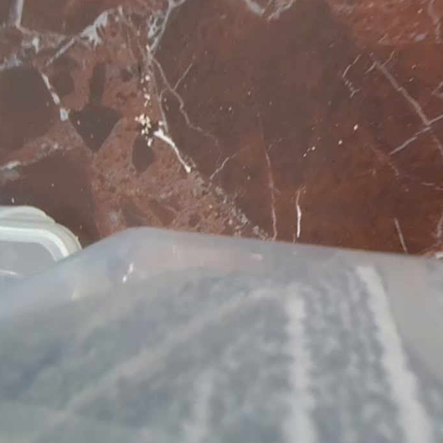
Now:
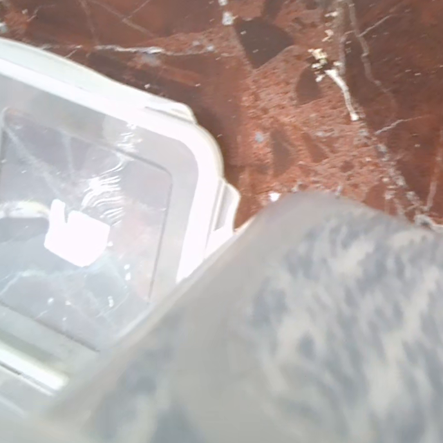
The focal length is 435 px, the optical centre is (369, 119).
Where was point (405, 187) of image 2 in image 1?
[250, 223]
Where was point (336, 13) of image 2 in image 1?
[149, 76]
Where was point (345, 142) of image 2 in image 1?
[186, 196]
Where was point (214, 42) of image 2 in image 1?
[58, 139]
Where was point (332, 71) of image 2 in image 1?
[159, 131]
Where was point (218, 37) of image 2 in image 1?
[60, 133]
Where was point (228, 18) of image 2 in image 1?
[64, 114]
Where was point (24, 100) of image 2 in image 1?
out of view
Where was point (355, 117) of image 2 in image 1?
[189, 169]
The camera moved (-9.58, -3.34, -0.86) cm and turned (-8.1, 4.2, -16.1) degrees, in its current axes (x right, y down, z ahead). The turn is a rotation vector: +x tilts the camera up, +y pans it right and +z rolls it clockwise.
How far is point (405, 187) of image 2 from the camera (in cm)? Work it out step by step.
In image 1: (250, 223)
Lens distortion: small, but non-square pixels can throw off triangulation
Depth ≈ 21.3 cm
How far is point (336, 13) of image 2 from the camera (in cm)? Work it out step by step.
In image 1: (149, 76)
Lens distortion: small, but non-square pixels can throw off triangulation
Depth ≈ 21.1 cm
